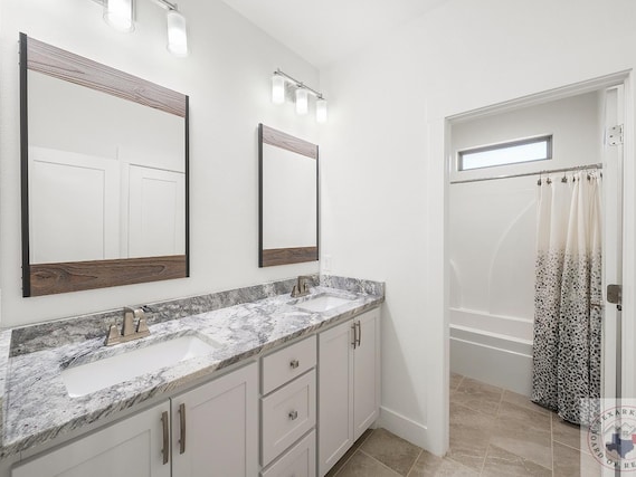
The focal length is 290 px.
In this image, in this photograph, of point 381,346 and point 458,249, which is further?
point 458,249

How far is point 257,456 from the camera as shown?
117 centimetres

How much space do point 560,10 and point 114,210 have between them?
7.38 feet

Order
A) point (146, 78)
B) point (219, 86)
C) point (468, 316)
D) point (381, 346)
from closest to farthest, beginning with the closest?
point (146, 78) < point (219, 86) < point (381, 346) < point (468, 316)

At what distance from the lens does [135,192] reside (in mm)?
1315

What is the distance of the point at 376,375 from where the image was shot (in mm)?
1951

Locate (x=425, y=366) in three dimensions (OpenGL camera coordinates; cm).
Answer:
(66, -80, -182)

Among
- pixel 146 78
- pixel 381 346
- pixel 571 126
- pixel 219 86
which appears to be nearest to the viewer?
pixel 146 78

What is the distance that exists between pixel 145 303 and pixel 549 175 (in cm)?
309

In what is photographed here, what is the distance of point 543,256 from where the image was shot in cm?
238

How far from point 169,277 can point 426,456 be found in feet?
5.91

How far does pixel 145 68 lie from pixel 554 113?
10.5ft

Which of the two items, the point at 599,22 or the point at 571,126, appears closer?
the point at 599,22

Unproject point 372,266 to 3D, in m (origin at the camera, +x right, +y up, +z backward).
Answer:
(0.39, -0.20, -2.07)

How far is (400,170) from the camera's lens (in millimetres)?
1911

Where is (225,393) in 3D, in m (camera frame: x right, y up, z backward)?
(-0.34, -0.57, -1.05)

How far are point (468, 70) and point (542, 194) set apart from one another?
4.70 ft

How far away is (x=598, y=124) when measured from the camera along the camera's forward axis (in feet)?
7.90

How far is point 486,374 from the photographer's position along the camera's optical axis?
8.37 ft

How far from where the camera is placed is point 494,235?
9.63ft

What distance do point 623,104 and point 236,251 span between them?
202 cm

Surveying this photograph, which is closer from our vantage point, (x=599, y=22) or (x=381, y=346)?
(x=599, y=22)

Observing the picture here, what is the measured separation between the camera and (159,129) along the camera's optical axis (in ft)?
4.57
